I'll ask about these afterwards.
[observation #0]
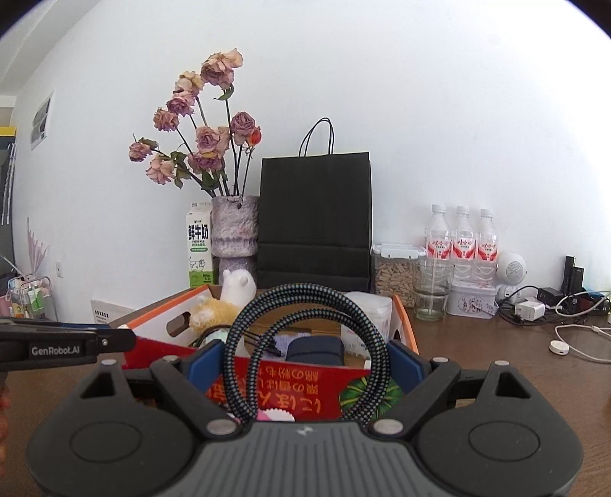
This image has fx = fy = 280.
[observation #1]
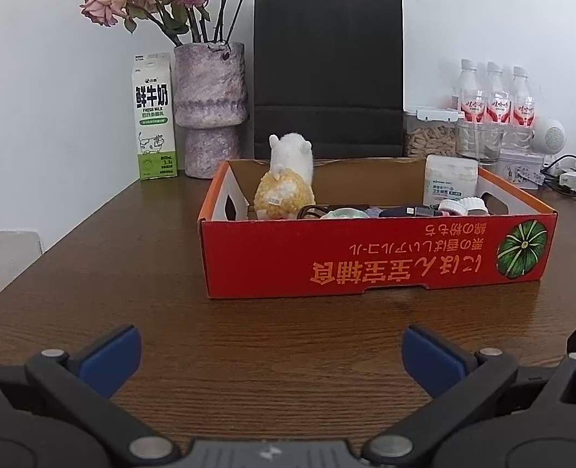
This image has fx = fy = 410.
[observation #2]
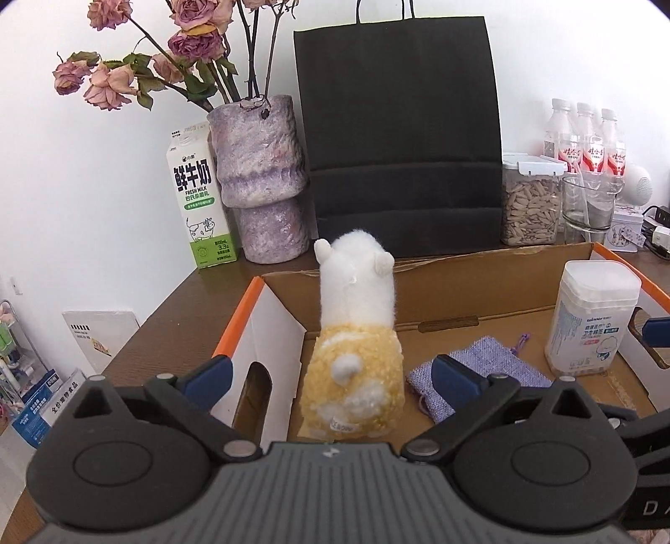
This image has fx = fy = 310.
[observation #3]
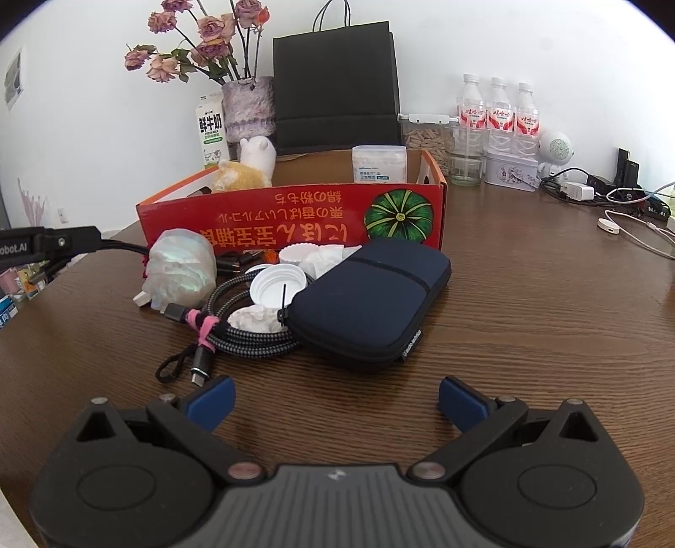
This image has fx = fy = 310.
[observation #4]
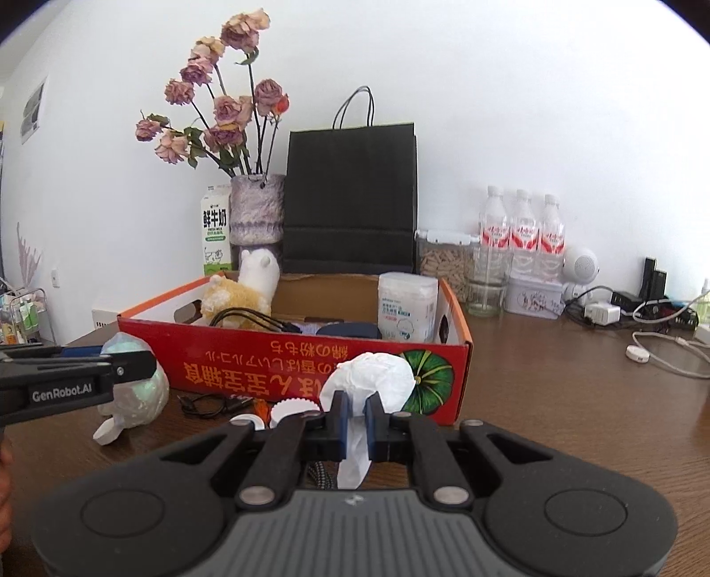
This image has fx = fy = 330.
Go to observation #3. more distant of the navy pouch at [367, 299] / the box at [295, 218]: The box.
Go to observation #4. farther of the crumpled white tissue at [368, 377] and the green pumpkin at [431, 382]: The green pumpkin.
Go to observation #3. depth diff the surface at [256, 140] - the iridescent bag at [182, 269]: 19.8cm.
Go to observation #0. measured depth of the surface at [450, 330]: 45.2cm.
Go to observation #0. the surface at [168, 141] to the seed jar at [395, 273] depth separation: 21.3cm.
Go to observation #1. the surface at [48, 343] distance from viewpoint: 27.2cm.
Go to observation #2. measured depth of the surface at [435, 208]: 38.4cm.
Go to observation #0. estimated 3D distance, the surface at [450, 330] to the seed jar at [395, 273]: 16.9cm.
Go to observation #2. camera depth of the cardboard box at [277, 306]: 25.7cm.
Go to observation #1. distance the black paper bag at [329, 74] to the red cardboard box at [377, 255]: 41.9cm.
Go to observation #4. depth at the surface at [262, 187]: 59.8cm.
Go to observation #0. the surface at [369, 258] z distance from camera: 57.3cm.
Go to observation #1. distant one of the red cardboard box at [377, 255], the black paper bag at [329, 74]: The black paper bag.
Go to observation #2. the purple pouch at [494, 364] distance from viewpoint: 20.6cm.
